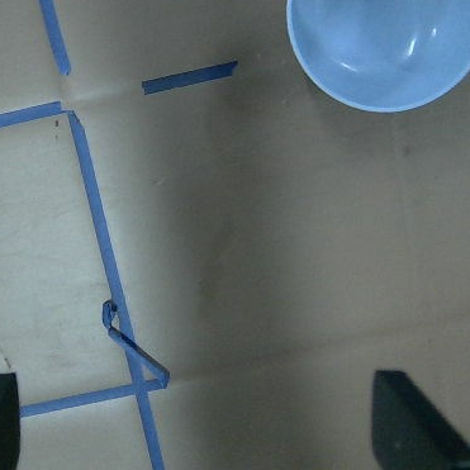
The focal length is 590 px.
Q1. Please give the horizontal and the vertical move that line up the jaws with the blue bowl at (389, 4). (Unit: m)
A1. Right 0.159m and up 0.148m

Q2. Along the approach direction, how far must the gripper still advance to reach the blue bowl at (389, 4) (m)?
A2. 0.282m

